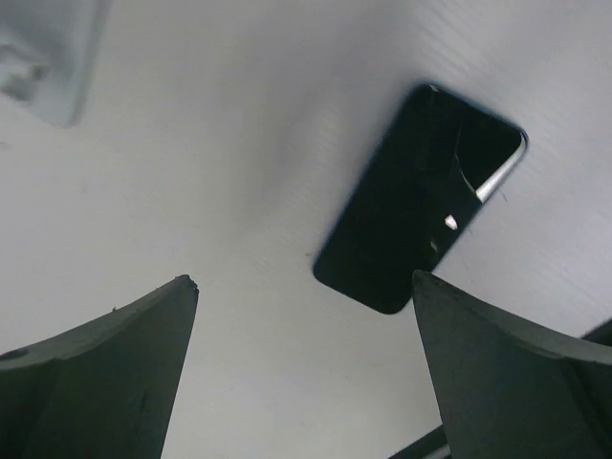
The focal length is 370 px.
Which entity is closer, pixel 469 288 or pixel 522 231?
pixel 522 231

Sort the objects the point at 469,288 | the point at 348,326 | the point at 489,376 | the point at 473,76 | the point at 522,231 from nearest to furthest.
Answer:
the point at 489,376, the point at 473,76, the point at 522,231, the point at 469,288, the point at 348,326

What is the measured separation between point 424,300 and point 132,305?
9.6 centimetres

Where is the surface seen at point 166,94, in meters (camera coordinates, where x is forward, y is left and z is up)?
(0.237, 0.090, 0.090)

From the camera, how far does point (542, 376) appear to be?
6.6 centimetres

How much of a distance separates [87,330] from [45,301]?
0.335 m

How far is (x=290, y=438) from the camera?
1.202ft

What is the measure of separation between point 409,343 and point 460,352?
0.191 metres

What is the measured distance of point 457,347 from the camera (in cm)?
10.4

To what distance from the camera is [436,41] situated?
19.2cm

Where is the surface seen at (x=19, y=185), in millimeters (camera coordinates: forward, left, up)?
(298, 232, 40)

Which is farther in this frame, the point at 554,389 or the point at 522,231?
the point at 522,231

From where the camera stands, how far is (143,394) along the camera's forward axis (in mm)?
101

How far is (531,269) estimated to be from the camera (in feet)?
0.771

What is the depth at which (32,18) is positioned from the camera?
0.763ft

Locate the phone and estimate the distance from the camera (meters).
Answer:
(421, 225), 0.231 meters

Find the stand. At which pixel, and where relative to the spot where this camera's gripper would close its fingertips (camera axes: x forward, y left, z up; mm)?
(48,57), offset (92, 168, 133)

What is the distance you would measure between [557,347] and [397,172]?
0.525ft

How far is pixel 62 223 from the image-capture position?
0.306 meters
